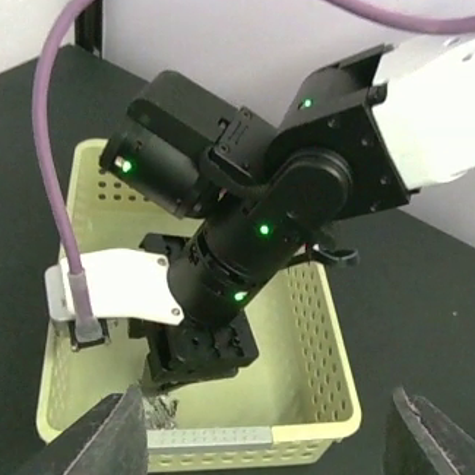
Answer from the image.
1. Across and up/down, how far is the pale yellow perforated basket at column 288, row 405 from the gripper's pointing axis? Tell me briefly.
You'd move 1.7 centimeters to the right and 26.7 centimeters down.
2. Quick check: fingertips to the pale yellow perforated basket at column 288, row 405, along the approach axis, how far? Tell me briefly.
That'd be 29.4 centimeters.
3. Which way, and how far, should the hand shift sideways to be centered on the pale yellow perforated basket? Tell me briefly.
Approximately 1.7 centimeters to the right.
